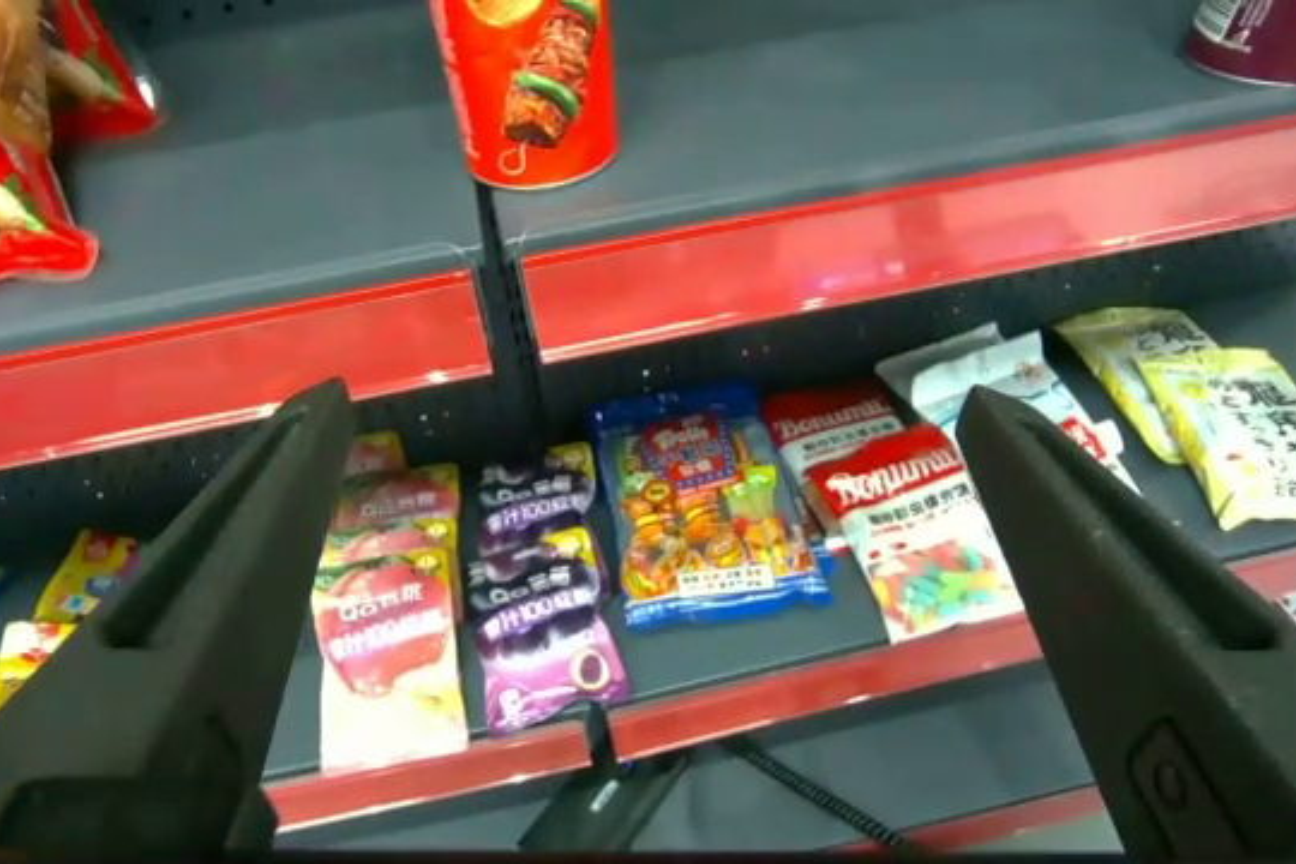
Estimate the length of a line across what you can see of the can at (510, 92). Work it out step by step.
Actual size ≈ 6.1 cm
Endpoints: (452, 97), (612, 85)
Size in pixels = sqrt((612 - 452)^2 + (97 - 85)^2) = 160 px
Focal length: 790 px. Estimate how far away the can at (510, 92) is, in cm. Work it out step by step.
Depth = focal length * actual size / size in pixels = 790 * 6.1 / 160 = 30.1 cm
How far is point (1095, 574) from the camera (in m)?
0.094
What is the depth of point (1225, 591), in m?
0.085
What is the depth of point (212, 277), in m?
0.291
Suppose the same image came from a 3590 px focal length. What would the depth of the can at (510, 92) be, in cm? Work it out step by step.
Depth = focal length * actual size / size in pixels = 3590 * 6.1 / 160 = 136.9 cm
